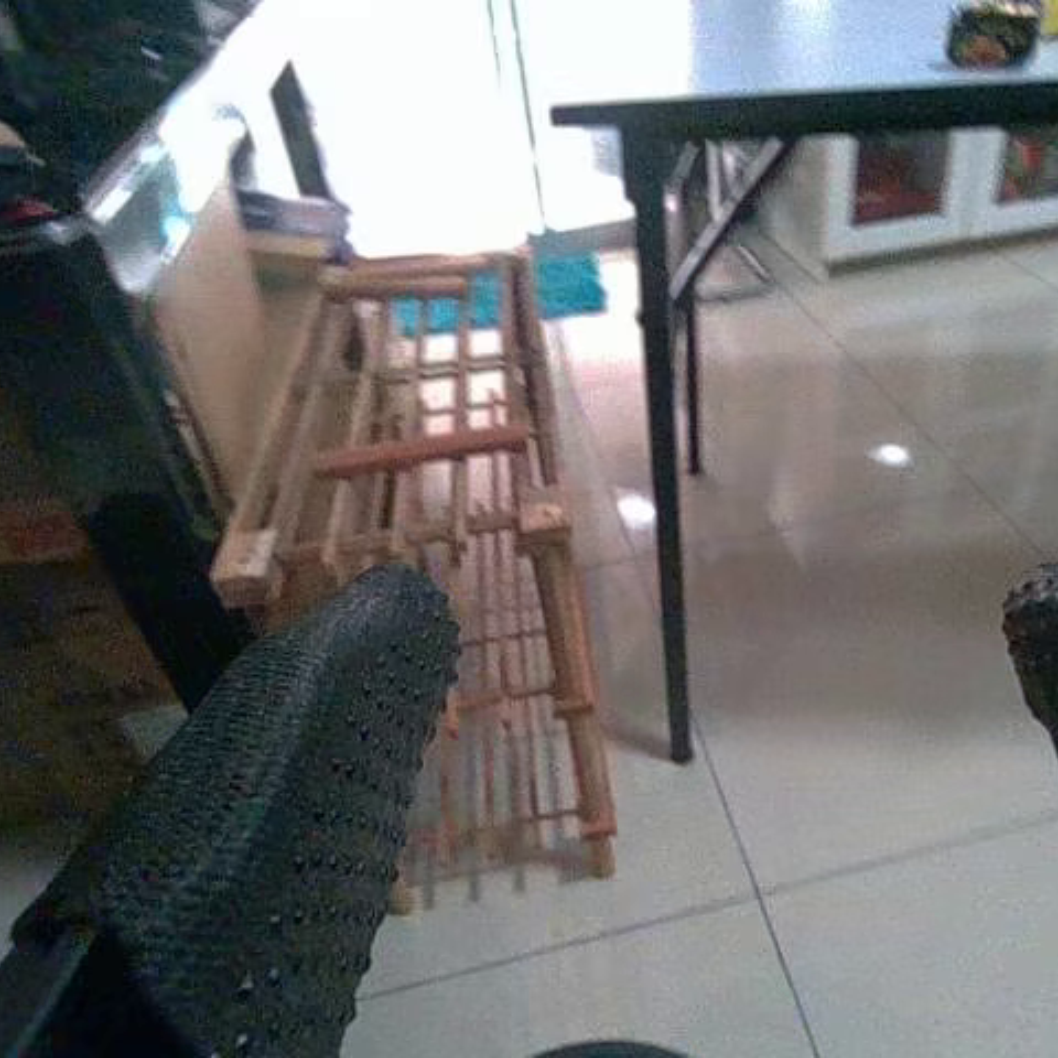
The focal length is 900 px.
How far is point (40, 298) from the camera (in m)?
0.476
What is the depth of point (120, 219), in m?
0.528
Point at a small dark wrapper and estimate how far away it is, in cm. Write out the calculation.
Pixel: (992, 34)
Edges: (948, 35), (1037, 35)
Size in pixels = 1037 - 948 = 89 px
Actual size ~ 5.2 cm
Depth = focal length * actual size / size in pixels = 900 * 5.2 / 89 = 52.6 cm
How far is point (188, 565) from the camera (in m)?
0.599
